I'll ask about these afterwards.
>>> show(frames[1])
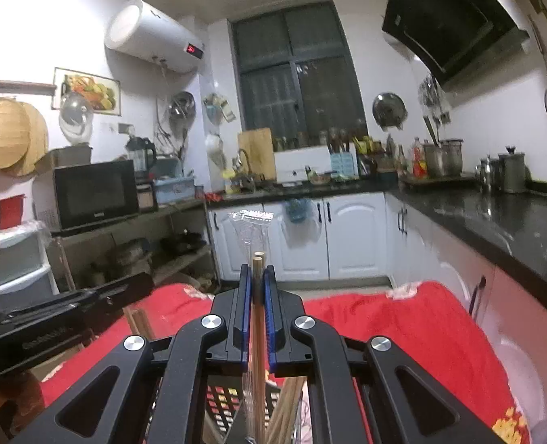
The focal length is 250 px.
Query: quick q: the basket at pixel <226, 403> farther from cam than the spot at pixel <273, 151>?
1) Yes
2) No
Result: 2) No
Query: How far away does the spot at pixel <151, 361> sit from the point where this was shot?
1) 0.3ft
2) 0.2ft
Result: 2) 0.2ft
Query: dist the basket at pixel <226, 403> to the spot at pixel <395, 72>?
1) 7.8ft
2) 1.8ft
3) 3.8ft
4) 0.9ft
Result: 1) 7.8ft
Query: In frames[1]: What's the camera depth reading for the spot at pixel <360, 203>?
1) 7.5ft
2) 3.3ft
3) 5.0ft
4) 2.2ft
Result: 3) 5.0ft
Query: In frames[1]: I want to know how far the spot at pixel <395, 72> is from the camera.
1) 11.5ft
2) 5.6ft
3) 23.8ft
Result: 2) 5.6ft
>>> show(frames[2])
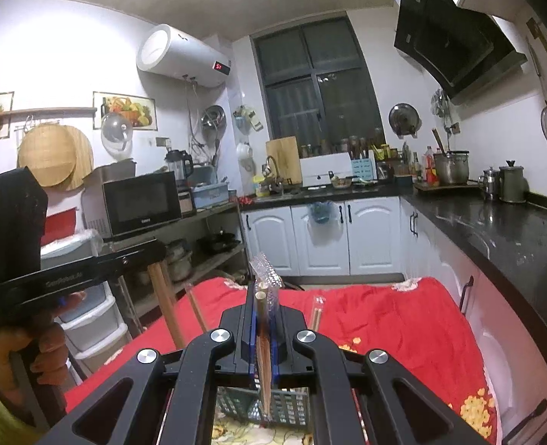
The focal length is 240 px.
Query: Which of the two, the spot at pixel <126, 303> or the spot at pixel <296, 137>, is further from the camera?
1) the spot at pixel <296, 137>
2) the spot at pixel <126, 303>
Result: 1) the spot at pixel <296, 137>
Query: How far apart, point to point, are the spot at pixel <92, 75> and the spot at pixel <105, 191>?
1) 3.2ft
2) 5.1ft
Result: 1) 3.2ft
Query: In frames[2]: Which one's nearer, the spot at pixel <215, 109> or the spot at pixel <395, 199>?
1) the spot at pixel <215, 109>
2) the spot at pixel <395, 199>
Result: 2) the spot at pixel <395, 199>
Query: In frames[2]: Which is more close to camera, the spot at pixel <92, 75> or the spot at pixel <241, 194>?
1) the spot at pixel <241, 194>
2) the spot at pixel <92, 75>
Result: 2) the spot at pixel <92, 75>
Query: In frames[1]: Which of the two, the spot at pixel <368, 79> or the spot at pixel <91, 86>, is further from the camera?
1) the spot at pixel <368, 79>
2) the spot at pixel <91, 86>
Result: 1) the spot at pixel <368, 79>
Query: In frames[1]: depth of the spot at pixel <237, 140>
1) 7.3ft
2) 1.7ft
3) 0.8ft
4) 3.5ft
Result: 1) 7.3ft
